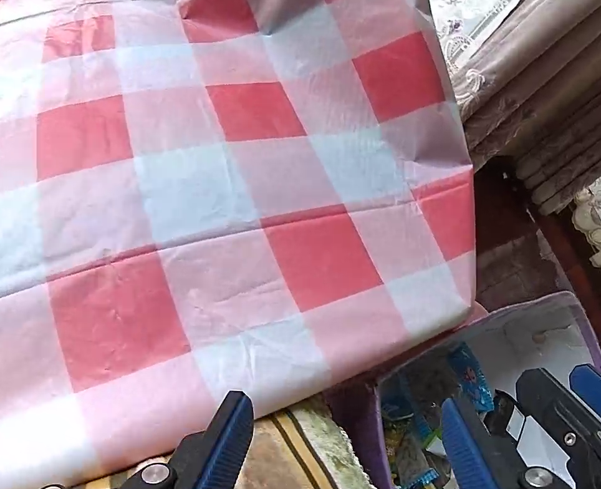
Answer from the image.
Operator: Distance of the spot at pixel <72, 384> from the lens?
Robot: About 13.2 cm from the camera.
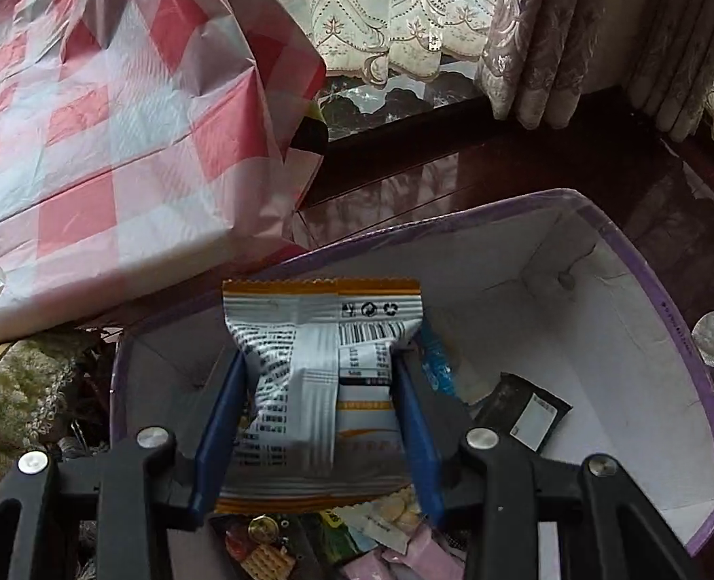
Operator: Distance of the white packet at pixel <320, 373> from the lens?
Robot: About 10.3 cm from the camera.
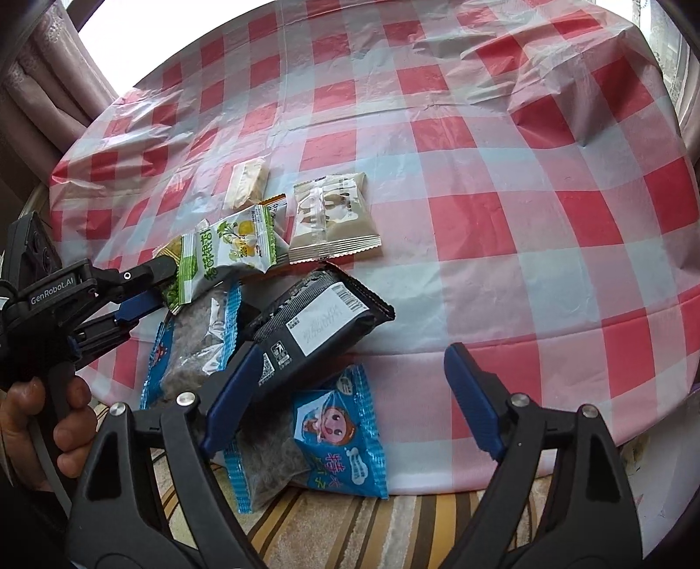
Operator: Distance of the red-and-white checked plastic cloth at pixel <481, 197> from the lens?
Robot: About 18.3 cm from the camera.
